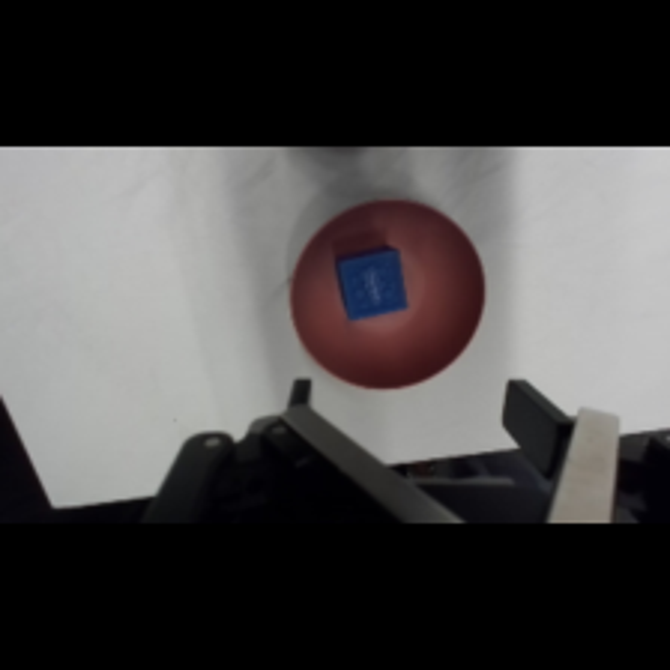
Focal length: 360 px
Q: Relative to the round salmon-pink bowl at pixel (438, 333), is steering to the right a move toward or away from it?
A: toward
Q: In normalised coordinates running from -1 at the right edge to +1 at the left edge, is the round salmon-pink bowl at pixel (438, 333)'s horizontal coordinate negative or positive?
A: negative
